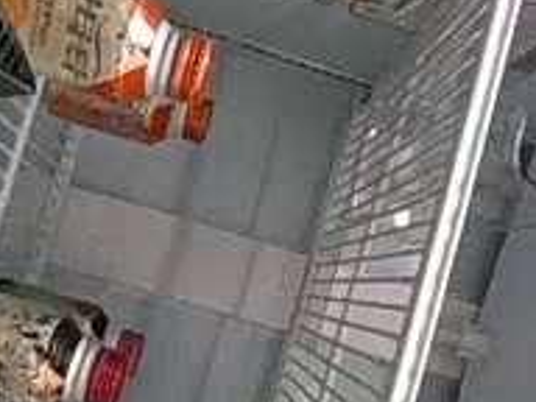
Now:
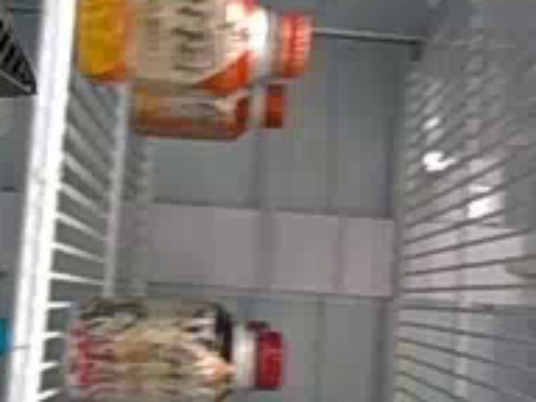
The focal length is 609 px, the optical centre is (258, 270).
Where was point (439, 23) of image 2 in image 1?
[390, 73]
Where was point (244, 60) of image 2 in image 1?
[138, 73]
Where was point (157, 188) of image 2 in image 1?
[79, 172]
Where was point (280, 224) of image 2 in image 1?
[194, 236]
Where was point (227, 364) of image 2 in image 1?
[59, 376]
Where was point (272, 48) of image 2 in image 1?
[168, 69]
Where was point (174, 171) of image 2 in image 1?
[101, 158]
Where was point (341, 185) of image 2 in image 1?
[266, 210]
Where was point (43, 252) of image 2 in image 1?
out of view
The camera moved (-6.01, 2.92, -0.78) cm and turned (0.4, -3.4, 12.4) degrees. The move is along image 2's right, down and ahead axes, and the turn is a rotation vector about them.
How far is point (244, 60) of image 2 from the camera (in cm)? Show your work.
Same point in image 1: (138, 73)
Lens distortion: small
Without the rotation = (138, 73) rotated by (-0.4, 3.4, -12.4) degrees = (137, 106)
Disparity in x = 137 - 244 = -107 px
Pixels from centre = 137 - 258 = -121 px
Depth = (focal length * move right - pixels from centre * move ahead) / disparity = (609 * (-6.01) - (-121) * (-0.78)) / (-107) = (-3660.09 - 94.38) / (-107) = -3754.47 / (-107) = 35.1 cm
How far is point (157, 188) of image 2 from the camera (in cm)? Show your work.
Same point in image 1: (79, 172)
Lens distortion: small
Without the rotation = (79, 172) rotated by (-0.4, 3.4, -12.4) degrees = (102, 214)
Disparity in x = 102 - 157 = -55 px
Pixels from centre = 102 - 258 = -156 px
Depth = (focal length * move right - pixels from centre * move ahead) / disparity = (609 * (-6.01) - (-156) * (-0.78)) / (-55) = (-3660.09 - 121.68) / (-55) = -3781.77 / (-55) = 68.8 cm
